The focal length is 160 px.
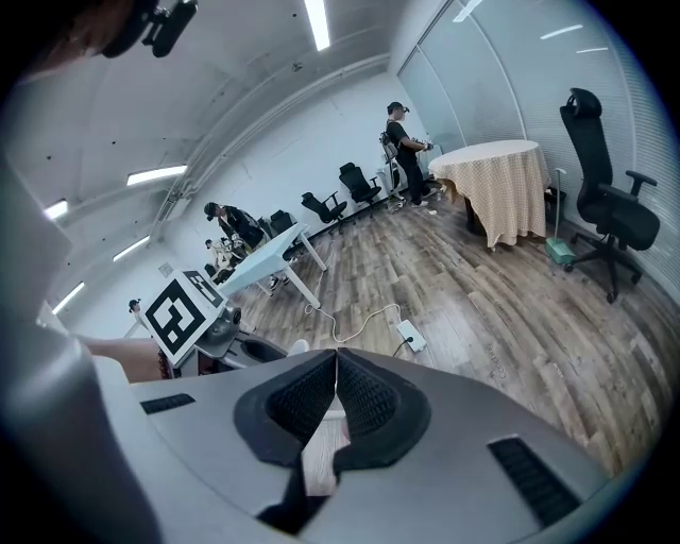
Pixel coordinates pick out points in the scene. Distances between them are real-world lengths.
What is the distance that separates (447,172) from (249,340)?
1513 mm

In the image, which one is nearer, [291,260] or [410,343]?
[410,343]

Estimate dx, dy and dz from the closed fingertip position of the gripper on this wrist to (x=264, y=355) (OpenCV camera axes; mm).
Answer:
(-91, 64, 85)

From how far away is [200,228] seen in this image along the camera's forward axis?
386.3cm

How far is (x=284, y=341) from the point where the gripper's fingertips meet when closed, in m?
1.66

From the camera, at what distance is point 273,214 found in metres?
3.63

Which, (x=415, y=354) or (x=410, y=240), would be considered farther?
(x=410, y=240)

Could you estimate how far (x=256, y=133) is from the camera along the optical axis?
97.91 inches

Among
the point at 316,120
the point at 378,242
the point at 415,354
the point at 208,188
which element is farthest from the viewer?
the point at 208,188

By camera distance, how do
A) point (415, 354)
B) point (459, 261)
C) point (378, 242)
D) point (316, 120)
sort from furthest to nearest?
point (316, 120), point (378, 242), point (459, 261), point (415, 354)

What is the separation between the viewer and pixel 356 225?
3.06 meters

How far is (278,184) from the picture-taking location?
3.30 metres

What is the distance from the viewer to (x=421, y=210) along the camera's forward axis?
7.232 ft

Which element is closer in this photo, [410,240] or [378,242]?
[410,240]

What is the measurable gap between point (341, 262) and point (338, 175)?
2.16 m

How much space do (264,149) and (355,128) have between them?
2.02 metres

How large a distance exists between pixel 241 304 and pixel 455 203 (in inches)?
163.53

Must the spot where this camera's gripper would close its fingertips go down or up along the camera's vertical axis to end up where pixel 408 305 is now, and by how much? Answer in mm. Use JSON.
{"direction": "down", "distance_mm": 222}

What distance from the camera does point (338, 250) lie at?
8.430 ft

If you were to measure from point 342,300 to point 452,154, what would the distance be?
5.998 ft

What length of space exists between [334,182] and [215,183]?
10.033 feet

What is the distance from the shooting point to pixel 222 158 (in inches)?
101.51

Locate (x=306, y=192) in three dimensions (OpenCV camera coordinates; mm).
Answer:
(-680, -1716, 3382)

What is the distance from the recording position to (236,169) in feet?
10.16

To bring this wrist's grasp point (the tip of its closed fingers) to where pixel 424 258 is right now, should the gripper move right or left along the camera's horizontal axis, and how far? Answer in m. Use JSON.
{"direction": "right", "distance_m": 0.844}

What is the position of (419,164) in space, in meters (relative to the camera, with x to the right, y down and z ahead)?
(1.562, -1.994, 2.537)

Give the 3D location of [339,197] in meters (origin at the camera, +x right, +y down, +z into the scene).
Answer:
(0.059, -1.608, 3.404)
